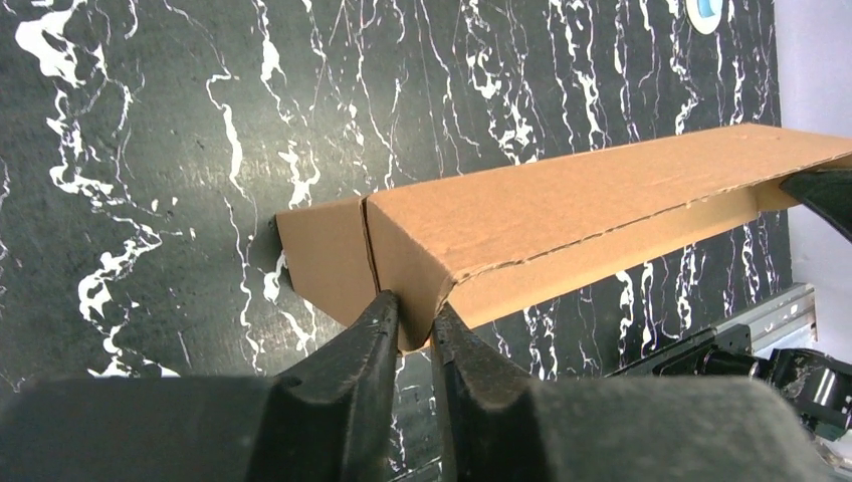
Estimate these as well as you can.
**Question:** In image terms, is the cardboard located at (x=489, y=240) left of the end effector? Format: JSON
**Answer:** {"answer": false}

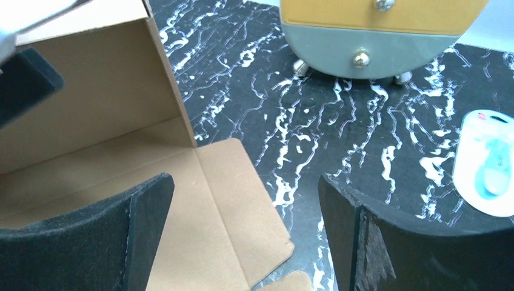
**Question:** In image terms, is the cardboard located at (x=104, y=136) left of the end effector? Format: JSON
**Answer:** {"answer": true}

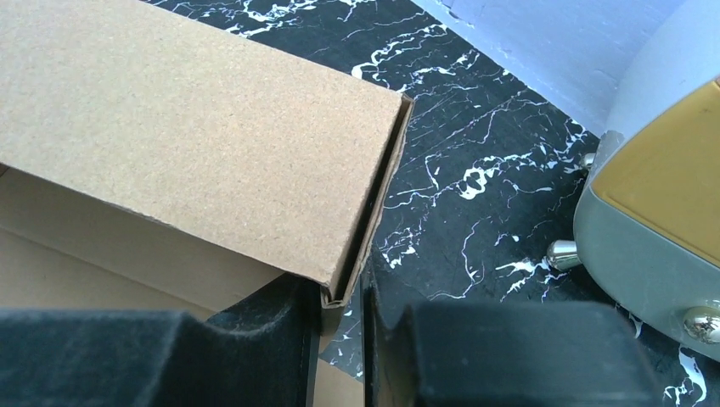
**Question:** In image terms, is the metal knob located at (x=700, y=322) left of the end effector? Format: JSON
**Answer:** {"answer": false}

